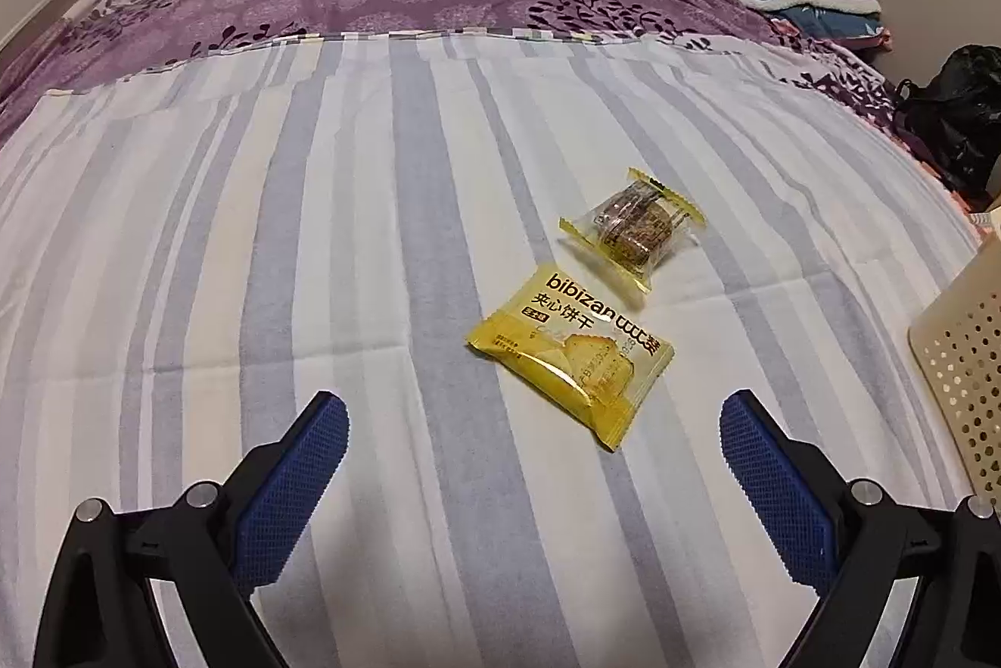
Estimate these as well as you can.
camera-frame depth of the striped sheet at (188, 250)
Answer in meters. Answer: Roughly 0.209 meters.
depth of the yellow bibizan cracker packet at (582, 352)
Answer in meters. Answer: Roughly 0.193 meters.
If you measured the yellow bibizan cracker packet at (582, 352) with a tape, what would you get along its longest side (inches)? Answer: Roughly 2.9 inches.
